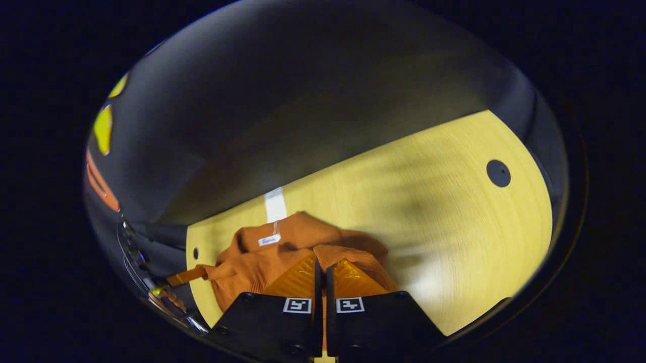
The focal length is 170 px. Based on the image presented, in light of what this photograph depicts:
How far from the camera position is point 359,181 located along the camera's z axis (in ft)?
0.88

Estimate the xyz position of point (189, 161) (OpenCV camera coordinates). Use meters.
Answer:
(-0.193, -0.039, 0.169)

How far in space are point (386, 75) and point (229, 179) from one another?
0.29m

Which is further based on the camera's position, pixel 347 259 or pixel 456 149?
pixel 456 149

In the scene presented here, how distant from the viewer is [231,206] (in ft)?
1.24

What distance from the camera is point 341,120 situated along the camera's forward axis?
0.19m

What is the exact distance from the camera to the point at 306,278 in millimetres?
91

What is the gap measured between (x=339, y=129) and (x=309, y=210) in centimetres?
16.5

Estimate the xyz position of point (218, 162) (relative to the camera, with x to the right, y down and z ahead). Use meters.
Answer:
(-0.153, -0.038, 0.197)

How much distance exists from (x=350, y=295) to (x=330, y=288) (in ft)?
0.05

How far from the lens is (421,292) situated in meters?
0.14

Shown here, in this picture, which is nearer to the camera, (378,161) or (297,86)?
(297,86)

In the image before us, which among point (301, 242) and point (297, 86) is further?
point (301, 242)

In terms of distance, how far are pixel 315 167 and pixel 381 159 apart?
0.12 m

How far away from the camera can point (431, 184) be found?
0.21 metres

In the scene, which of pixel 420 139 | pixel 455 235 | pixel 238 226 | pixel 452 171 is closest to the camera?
pixel 455 235

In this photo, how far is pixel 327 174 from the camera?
0.30 metres

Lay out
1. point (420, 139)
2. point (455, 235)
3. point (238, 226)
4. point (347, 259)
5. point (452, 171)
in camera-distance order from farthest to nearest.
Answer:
point (238, 226) → point (420, 139) → point (452, 171) → point (455, 235) → point (347, 259)

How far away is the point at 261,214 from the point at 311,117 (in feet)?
0.84

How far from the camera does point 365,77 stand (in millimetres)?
129

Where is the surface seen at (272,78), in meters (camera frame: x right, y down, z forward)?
(-0.046, -0.107, 0.108)

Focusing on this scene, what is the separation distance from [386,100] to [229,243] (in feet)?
1.55

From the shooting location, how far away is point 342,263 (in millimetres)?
115
